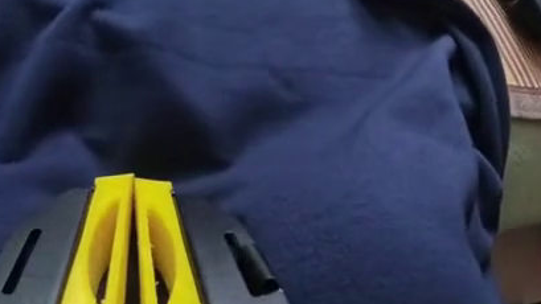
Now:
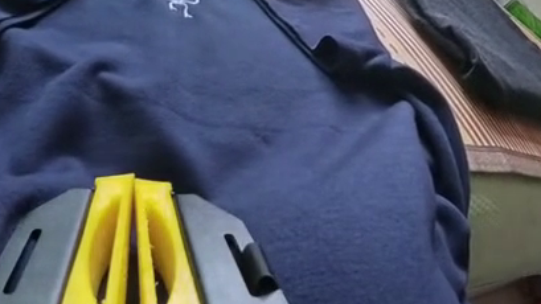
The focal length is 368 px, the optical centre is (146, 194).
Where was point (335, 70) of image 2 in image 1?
out of view
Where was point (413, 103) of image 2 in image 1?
[456, 37]
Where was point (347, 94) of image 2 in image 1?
[380, 20]
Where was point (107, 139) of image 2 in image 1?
[107, 97]
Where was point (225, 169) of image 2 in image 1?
[240, 123]
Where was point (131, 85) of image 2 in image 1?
[131, 25]
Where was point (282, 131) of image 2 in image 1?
[306, 71]
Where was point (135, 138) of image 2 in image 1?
[138, 93]
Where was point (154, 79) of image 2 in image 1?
[157, 17]
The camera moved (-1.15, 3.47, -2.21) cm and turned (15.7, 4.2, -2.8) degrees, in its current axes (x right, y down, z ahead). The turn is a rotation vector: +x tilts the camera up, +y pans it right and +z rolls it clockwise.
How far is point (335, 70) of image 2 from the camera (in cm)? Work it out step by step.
Same point in image 1: out of view, so can't triangulate
Depth by eye: about 30.5 cm
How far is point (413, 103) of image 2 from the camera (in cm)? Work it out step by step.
Same point in image 1: (456, 37)
Lens distortion: too large to triangulate
Depth by eye: about 27.9 cm
